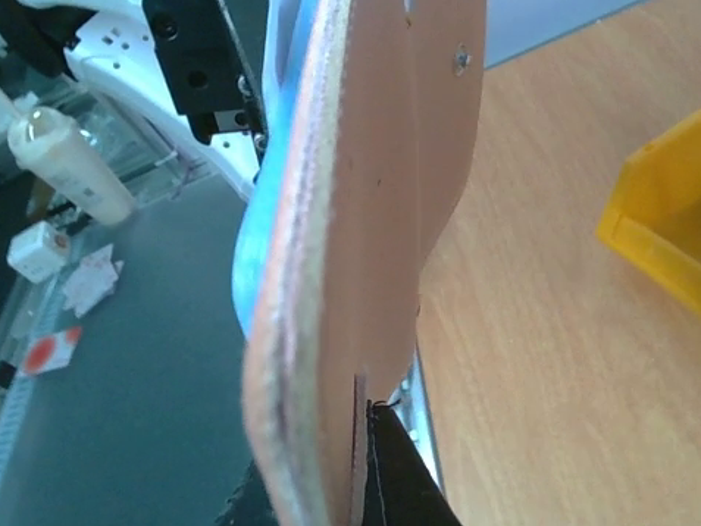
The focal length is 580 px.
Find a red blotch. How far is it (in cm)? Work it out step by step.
Position in the image: (40, 351)
Opposite edges: (27, 372), (51, 337)
Span in pixels = √((51 − 27)² + (372 − 337)²) = 42 px
Physical span ≈ 4.9 cm
Distance = focal length × physical span / span in pixels = 580 × 4.9 / 42 = 67.7 cm
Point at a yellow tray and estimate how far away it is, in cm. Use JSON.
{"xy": [670, 221], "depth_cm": 44.0}
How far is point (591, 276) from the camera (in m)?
0.449
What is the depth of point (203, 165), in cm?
83.0
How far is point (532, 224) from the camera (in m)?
0.506
